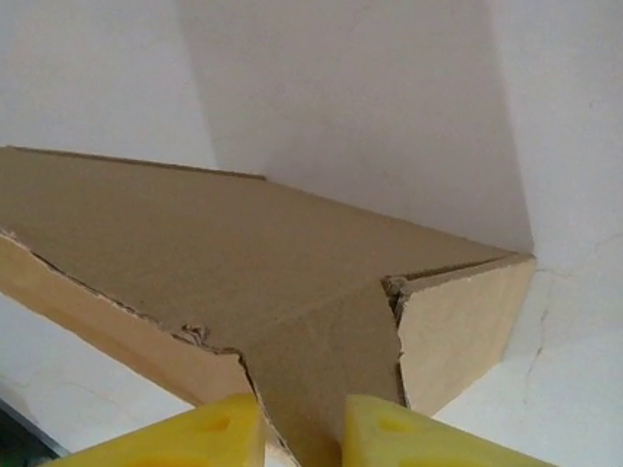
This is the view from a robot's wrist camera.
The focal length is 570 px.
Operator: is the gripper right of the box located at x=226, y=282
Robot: yes
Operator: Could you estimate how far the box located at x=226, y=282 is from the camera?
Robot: ~116 mm
